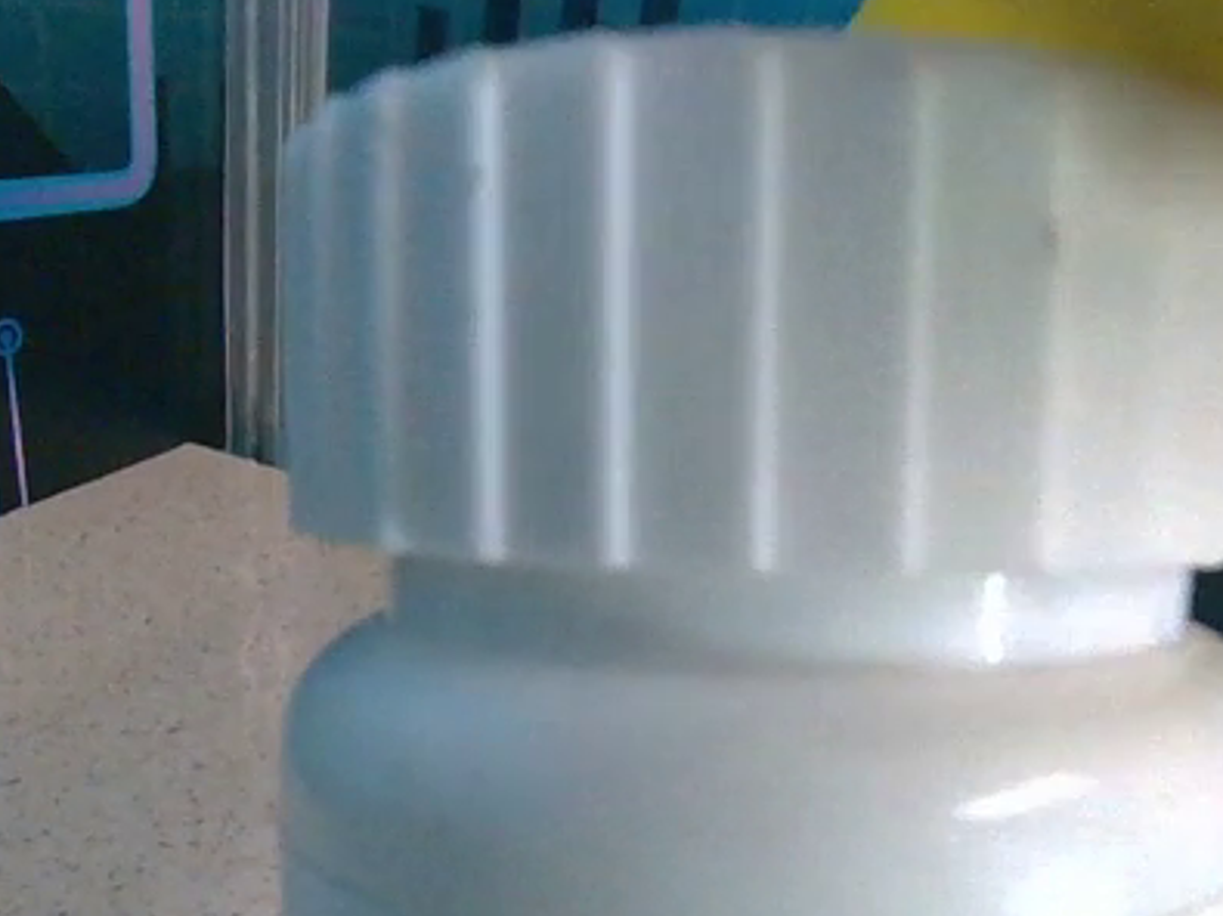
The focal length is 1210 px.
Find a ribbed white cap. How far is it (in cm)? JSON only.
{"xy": [784, 311], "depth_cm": 4.8}
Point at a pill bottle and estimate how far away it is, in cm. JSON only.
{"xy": [784, 902], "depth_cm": 4.6}
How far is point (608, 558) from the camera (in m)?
0.050
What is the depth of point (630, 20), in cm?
60.4
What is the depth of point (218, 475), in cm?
67.1
